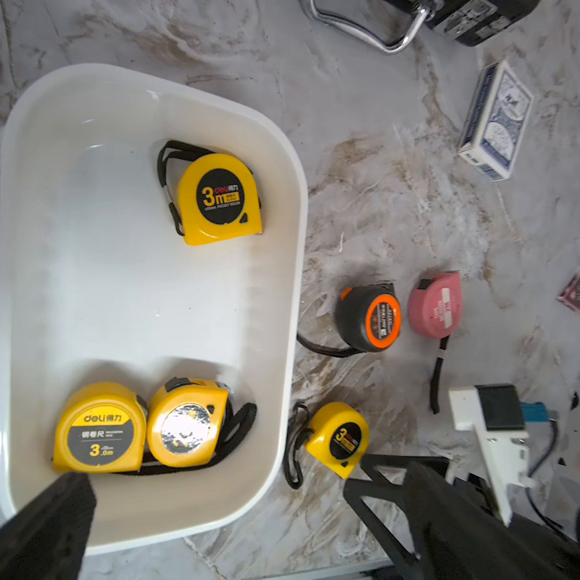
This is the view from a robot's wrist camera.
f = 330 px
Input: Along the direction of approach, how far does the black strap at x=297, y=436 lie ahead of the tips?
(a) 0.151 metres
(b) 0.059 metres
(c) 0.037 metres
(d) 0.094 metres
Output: (a) 0.151 metres
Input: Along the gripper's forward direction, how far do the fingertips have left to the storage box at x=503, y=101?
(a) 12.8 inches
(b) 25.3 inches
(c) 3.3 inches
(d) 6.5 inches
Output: (a) 12.8 inches
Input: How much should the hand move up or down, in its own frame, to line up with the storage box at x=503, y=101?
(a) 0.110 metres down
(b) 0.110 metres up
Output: (b) 0.110 metres up
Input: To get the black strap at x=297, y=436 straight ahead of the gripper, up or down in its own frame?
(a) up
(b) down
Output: (b) down
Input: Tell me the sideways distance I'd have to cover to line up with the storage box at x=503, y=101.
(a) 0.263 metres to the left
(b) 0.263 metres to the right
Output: (b) 0.263 metres to the right
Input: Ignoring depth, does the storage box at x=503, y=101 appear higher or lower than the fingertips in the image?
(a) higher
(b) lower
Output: (a) higher
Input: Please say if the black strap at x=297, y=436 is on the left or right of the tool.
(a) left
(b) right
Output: (b) right
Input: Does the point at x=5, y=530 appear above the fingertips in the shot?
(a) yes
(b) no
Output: (b) no
